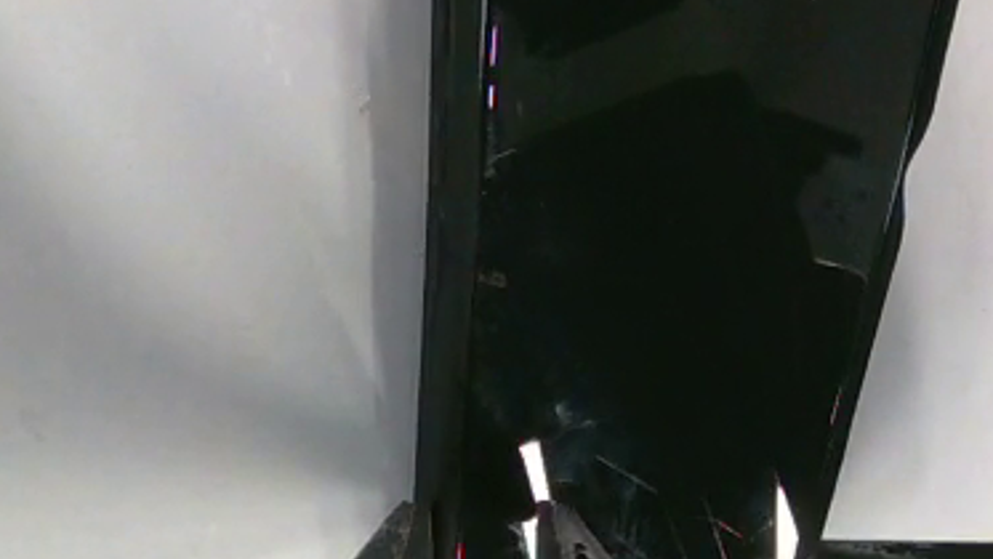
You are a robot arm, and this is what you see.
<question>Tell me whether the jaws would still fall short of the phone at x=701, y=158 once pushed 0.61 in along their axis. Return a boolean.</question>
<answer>true</answer>
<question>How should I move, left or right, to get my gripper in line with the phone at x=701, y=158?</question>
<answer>right</answer>
